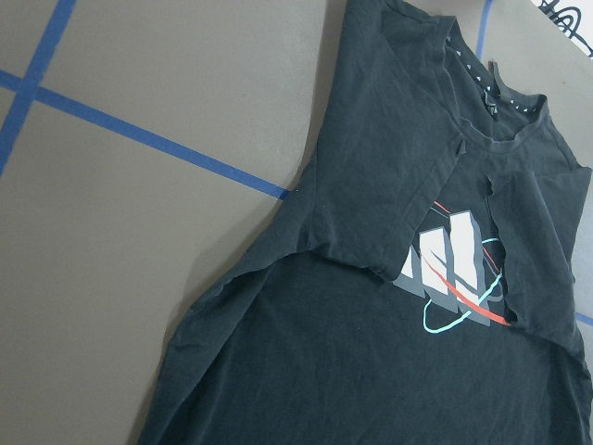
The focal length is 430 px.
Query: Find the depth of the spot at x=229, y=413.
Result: 32cm
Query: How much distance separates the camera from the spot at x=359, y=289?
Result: 39cm
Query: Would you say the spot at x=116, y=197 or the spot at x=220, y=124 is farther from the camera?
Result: the spot at x=220, y=124
